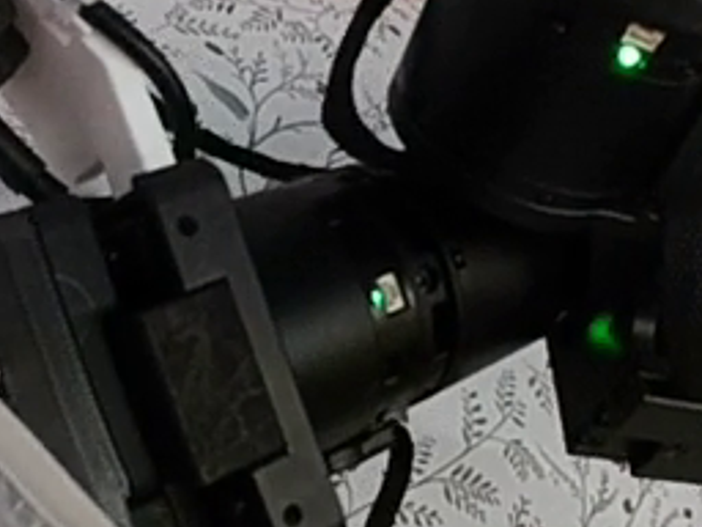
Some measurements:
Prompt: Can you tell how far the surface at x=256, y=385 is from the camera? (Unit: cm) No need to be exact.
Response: 13 cm

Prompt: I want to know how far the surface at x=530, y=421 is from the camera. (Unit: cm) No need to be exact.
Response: 39 cm

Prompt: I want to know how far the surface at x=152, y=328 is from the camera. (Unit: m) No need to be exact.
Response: 0.13 m

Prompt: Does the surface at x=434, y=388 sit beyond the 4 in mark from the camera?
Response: Yes

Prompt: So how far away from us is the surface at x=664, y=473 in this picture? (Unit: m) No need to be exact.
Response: 0.21 m

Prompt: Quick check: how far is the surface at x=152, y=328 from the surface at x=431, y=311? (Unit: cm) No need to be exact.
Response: 7 cm

